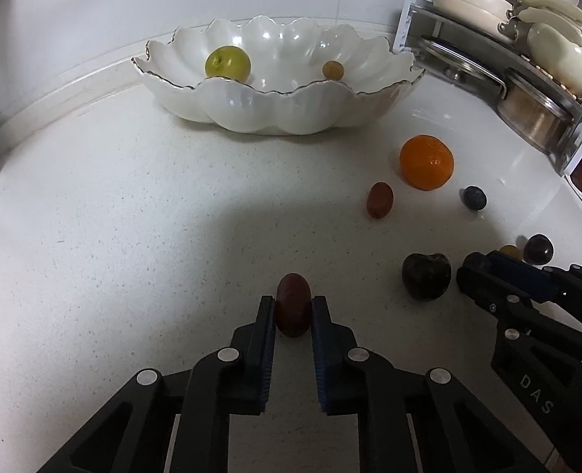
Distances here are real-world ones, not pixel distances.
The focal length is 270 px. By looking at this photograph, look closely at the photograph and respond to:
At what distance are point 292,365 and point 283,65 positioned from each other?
0.34 meters

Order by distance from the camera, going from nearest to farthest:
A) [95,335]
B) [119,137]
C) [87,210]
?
[95,335] < [87,210] < [119,137]

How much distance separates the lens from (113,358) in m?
0.11

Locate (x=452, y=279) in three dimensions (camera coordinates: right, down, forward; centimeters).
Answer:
(10.4, 2.8, 15.0)

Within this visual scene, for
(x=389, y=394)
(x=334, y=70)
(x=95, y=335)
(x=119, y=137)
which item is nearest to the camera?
(x=389, y=394)

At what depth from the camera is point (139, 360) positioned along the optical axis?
0.361 ft

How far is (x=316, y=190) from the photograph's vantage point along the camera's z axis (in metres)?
0.18

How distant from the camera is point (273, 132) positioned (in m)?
0.20

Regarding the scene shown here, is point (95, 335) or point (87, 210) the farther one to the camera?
point (87, 210)

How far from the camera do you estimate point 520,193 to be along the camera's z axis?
21.3cm

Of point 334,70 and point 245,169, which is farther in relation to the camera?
point 334,70

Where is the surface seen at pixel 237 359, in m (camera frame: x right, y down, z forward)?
(-0.017, 0.038, 0.076)

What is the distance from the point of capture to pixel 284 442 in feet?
0.31

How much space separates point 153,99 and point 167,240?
220 millimetres

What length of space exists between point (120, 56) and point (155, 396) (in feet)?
1.33

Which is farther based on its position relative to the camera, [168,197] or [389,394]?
[168,197]

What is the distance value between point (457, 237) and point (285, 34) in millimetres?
338

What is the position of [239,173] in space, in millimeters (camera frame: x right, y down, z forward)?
(-38, -46, 190)

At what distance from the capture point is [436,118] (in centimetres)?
27.9

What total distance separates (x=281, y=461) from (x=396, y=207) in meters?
0.17

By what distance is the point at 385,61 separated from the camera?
24.9 centimetres

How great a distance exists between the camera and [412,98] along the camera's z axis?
1.003 ft

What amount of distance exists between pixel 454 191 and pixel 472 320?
114 mm
